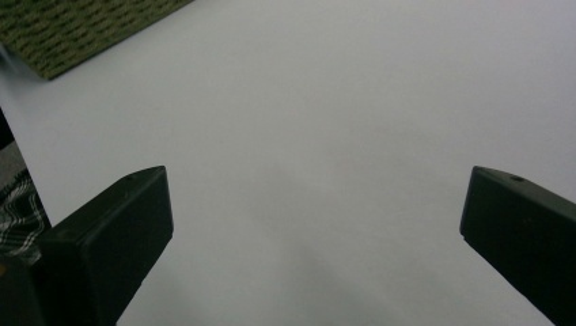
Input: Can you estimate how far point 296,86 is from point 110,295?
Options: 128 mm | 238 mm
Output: 238 mm
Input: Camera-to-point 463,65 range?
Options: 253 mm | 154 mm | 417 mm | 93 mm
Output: 253 mm
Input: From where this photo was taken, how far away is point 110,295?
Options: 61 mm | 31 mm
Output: 61 mm
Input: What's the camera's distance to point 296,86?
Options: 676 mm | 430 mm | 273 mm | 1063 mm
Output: 273 mm
